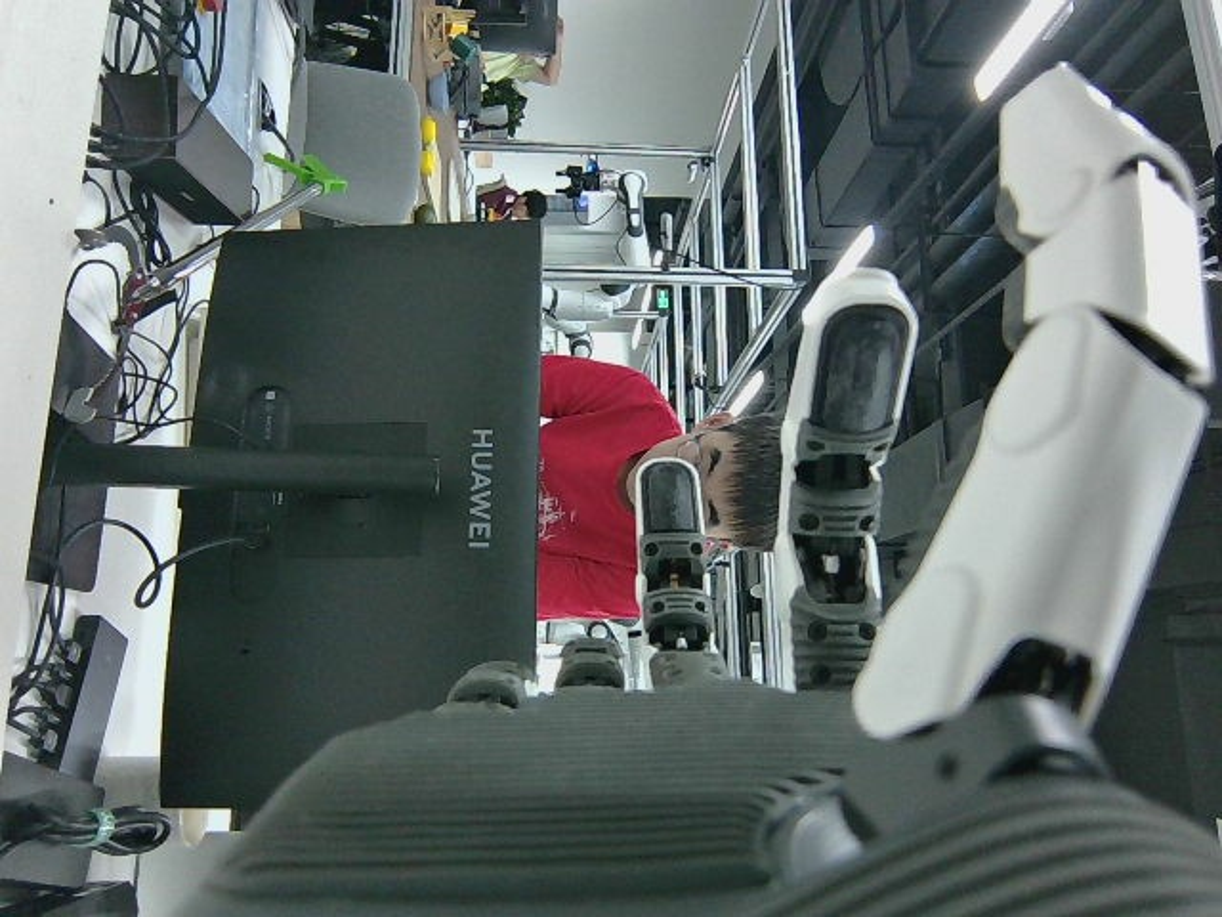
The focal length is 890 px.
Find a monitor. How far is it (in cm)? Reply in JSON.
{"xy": [363, 342], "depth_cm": 82.7}
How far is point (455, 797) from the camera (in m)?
0.092
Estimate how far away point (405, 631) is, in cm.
75.6
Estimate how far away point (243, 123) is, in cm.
113.1
